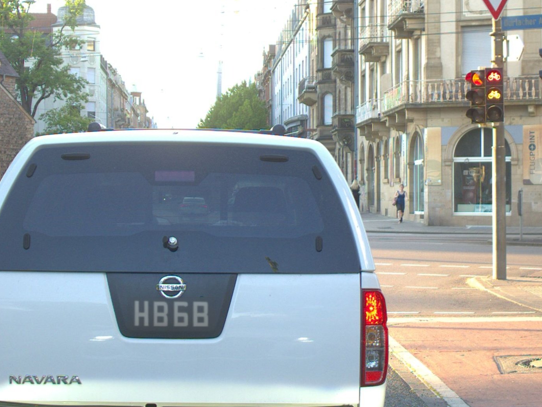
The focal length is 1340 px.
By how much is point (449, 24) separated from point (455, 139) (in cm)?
439

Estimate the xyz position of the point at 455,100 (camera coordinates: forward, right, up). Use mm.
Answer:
(51183, 7012, 3874)

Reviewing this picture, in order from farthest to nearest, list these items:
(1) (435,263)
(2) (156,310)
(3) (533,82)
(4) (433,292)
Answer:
(3) (533,82)
(1) (435,263)
(4) (433,292)
(2) (156,310)

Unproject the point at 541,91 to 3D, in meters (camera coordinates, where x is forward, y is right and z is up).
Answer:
(49.94, 10.02, 4.11)

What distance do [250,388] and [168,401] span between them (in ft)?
1.07

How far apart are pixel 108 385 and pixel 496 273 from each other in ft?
57.8

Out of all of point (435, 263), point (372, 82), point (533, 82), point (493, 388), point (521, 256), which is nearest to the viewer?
point (493, 388)

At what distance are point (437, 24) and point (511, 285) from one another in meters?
34.3

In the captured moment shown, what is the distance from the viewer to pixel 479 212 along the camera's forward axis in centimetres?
5156

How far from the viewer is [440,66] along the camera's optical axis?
2040 inches

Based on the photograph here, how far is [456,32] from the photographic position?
5166 cm

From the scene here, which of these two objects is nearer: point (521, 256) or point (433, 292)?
point (433, 292)

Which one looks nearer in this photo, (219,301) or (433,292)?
(219,301)

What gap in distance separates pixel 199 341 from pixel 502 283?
48.1 ft

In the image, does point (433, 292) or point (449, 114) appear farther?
point (449, 114)

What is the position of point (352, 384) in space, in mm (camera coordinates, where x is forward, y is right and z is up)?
(5239, 316, -703)

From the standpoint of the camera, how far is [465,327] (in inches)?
552

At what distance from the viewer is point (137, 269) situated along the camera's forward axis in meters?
5.22

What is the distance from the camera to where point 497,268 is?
911 inches

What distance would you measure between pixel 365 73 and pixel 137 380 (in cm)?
7101

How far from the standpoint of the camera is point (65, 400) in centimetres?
516

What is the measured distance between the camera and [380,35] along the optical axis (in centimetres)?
6323

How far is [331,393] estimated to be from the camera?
5265 millimetres
